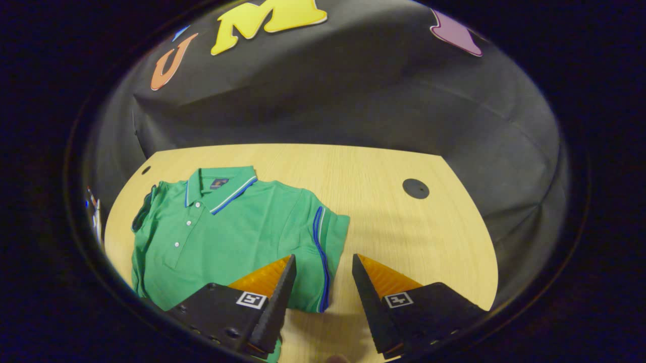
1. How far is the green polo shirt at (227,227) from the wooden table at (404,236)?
about 9.8 in
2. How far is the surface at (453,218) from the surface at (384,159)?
about 7.7 in
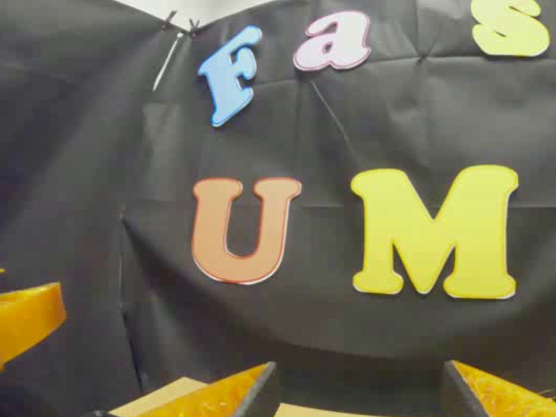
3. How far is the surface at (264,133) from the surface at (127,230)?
about 21.1 in
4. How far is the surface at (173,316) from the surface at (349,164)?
about 27.4 in
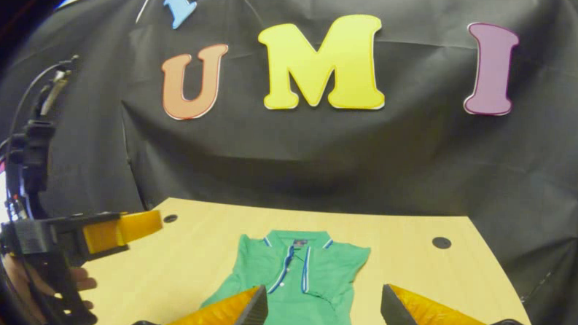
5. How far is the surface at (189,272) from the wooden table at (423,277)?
about 20.7 in
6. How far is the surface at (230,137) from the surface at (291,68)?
about 12.6 in
